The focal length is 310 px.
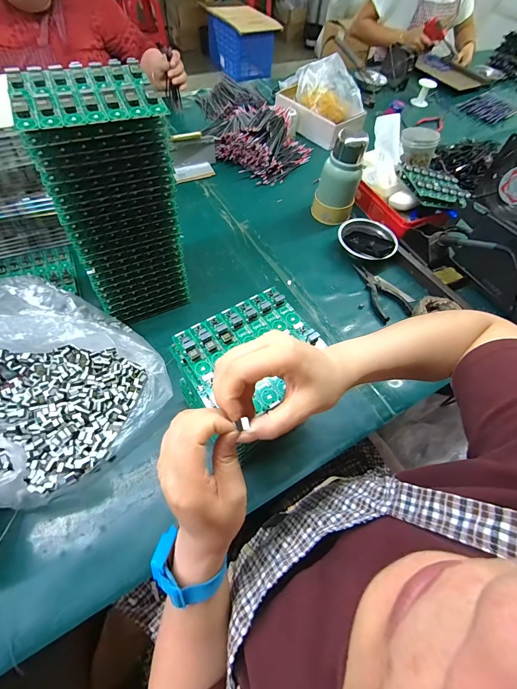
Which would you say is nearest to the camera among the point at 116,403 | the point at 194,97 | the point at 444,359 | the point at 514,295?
the point at 444,359

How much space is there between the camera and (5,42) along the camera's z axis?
852mm

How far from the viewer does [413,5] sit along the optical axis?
46.60 inches

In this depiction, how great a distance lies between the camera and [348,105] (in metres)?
0.896

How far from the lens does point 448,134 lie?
110.2cm

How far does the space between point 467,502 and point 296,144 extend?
934mm

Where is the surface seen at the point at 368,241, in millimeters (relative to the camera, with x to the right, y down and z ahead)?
(243, -228, 683)

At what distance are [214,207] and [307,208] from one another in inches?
9.04

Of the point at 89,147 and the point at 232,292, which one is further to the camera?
the point at 232,292

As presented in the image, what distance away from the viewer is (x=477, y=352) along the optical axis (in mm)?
297

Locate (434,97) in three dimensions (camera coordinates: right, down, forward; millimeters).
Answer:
(670, -937, 1173)

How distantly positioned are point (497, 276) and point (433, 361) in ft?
1.364

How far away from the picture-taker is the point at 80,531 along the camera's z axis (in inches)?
15.43

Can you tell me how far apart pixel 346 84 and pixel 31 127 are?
0.898 m

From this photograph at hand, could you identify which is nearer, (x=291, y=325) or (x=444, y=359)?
(x=444, y=359)

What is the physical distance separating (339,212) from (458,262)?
10.98 inches

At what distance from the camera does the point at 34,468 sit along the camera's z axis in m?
0.412

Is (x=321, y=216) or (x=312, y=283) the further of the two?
(x=321, y=216)

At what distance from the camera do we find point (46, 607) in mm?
353

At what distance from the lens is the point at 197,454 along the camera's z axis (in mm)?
199

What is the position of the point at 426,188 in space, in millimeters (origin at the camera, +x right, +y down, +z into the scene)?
(354, -329, 650)

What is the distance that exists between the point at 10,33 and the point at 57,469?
46.52 inches

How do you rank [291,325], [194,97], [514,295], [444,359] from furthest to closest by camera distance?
1. [194,97]
2. [514,295]
3. [291,325]
4. [444,359]
